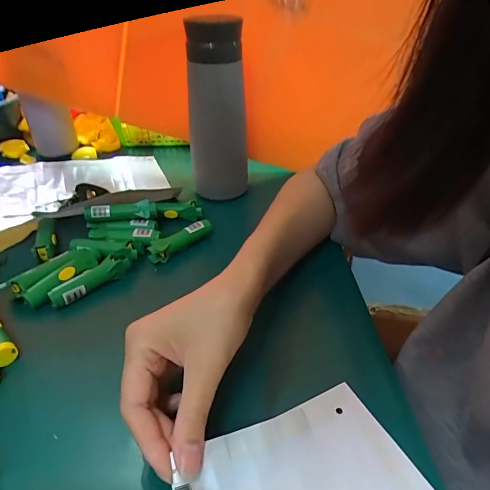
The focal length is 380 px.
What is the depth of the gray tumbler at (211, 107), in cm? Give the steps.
Endpoints: (212, 16), (220, 200)
Real span ≈ 22.0 cm
Span in pixels = √((220 − 212)² + (200 − 16)²) = 184 px
Distance from the camera = focal length × real span / span in pixels = 380 × 22.0 / 184 = 45.4 cm
